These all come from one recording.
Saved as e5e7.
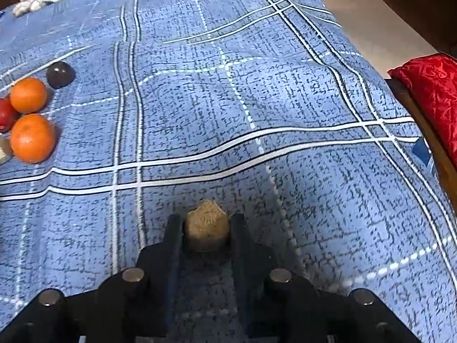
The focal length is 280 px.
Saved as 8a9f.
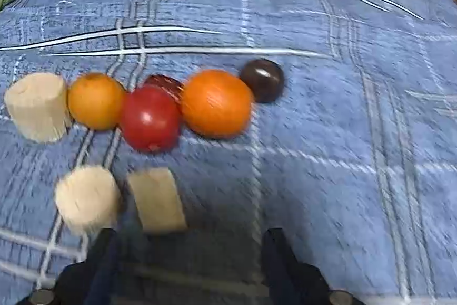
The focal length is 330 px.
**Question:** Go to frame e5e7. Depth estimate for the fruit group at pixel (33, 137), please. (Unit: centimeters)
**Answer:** 16.2 centimetres

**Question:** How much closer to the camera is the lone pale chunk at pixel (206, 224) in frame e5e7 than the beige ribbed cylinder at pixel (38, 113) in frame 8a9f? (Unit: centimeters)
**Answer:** 4.0 centimetres

